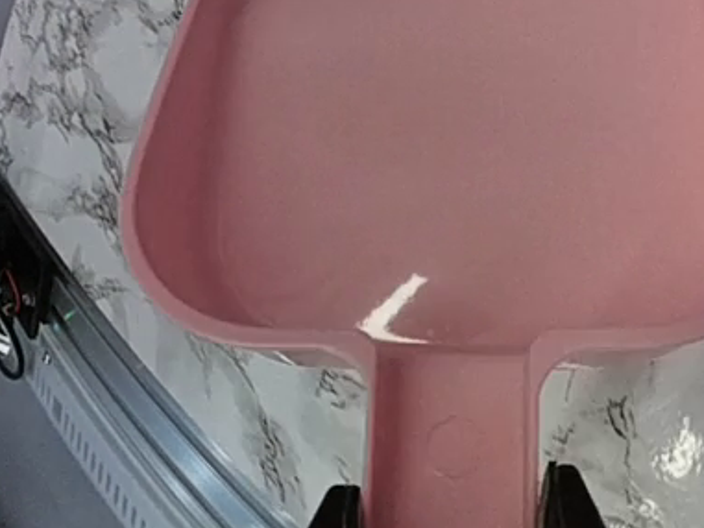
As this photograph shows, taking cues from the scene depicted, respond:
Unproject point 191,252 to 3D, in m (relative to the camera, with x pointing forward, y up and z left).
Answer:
(0.140, 0.002, 0.036)

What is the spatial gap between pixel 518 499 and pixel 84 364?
381 millimetres

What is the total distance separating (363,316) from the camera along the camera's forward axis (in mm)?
138

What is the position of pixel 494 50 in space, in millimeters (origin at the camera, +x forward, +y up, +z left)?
(151, 54, -36)

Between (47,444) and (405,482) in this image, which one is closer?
(405,482)

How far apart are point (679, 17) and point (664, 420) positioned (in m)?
0.12

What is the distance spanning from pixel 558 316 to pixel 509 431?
0.04m

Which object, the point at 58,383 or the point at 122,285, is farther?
the point at 58,383

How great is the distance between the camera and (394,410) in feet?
0.32

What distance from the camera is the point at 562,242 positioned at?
13.4cm

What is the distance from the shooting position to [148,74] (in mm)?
351

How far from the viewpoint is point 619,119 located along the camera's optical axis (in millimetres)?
139

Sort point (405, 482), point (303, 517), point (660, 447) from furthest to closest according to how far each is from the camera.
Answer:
point (303, 517), point (660, 447), point (405, 482)

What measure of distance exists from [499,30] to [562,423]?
124mm

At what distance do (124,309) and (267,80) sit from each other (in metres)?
0.25

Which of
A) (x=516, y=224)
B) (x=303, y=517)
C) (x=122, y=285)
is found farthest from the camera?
(x=122, y=285)

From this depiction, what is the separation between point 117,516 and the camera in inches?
15.39

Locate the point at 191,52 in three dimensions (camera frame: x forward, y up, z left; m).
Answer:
(0.148, 0.051, 0.040)

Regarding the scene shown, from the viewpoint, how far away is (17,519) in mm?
530

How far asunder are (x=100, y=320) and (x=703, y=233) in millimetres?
357

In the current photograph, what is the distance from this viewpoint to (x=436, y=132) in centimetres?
14.8

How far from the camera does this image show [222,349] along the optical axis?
0.30m
